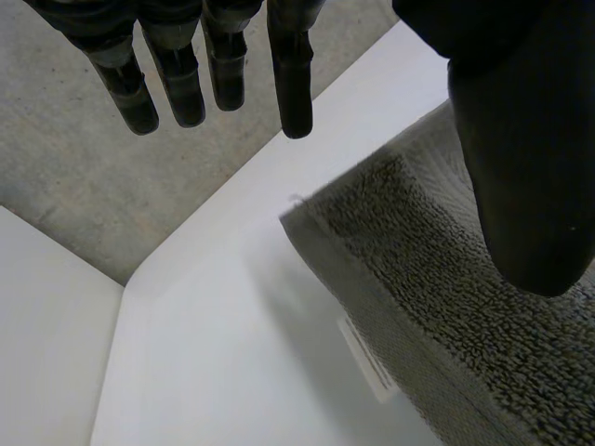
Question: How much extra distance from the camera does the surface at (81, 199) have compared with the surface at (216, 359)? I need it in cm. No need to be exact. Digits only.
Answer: 23

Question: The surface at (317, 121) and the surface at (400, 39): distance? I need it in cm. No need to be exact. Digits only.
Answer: 16

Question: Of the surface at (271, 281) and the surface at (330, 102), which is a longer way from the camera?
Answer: surface at (330, 102)

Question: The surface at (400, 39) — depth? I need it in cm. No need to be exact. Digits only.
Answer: 48

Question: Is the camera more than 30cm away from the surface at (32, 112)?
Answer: yes

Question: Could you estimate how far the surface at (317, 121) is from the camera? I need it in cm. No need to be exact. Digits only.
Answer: 48

